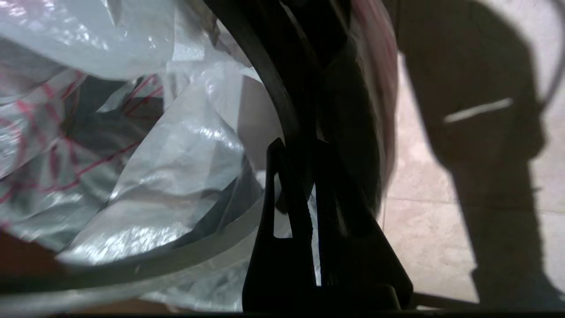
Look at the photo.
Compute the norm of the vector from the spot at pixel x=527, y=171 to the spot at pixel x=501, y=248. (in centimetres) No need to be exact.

approximately 15 cm

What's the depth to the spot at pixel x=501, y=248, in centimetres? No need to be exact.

approximately 44 cm

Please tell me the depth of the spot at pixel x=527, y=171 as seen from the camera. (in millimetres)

approximately 353 mm

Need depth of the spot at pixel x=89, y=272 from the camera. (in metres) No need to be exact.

approximately 0.17 m

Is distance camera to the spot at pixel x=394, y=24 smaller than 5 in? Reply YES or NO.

NO

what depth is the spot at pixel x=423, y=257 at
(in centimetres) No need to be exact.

approximately 50 cm

